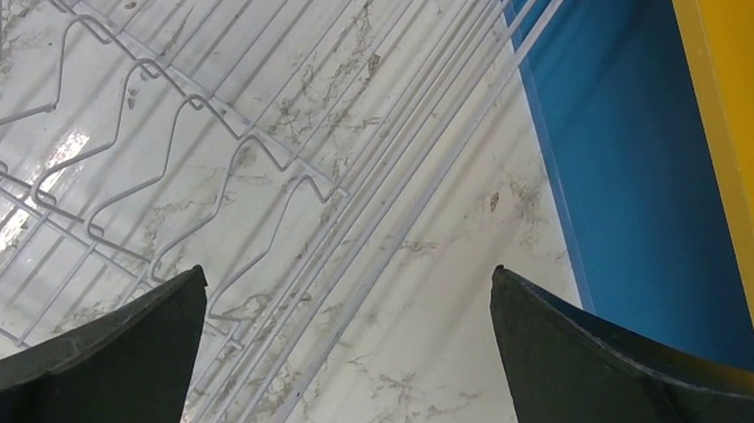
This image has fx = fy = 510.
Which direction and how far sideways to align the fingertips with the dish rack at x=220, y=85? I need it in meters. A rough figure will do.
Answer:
0.08 to the left
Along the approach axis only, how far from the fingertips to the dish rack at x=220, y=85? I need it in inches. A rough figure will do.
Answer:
7
